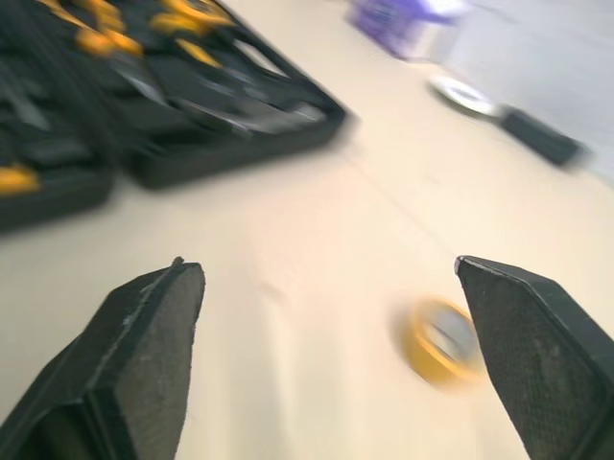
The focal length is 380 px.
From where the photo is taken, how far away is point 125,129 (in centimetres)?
22.2

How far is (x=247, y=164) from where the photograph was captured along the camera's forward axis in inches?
10.68

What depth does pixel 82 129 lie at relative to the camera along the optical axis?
218 mm

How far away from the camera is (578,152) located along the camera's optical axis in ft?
1.70

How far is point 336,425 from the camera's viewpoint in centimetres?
17.4

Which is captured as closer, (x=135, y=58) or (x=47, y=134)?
(x=47, y=134)

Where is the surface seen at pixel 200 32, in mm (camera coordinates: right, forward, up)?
(-102, 356, 184)

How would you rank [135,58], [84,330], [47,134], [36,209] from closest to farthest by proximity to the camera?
[84,330], [36,209], [47,134], [135,58]

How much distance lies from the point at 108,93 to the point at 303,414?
22.5 cm

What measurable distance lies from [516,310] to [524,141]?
0.56m

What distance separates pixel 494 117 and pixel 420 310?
46.8cm

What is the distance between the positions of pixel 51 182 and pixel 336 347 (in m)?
0.17

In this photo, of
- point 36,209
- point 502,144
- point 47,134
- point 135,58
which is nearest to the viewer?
point 36,209

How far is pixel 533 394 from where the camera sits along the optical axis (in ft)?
0.23

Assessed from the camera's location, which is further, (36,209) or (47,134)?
(47,134)

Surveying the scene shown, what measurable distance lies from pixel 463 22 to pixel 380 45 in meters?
0.15

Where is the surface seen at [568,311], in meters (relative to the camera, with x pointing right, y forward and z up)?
(0.046, 0.065, -0.015)

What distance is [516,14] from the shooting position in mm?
576

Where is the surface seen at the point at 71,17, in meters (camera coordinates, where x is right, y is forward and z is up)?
(-0.178, 0.285, 0.158)

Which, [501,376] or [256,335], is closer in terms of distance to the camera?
[501,376]

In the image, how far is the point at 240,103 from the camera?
0.948 feet

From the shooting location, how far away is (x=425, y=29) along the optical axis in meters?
0.59

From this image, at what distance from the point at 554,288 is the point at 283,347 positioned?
0.14 m
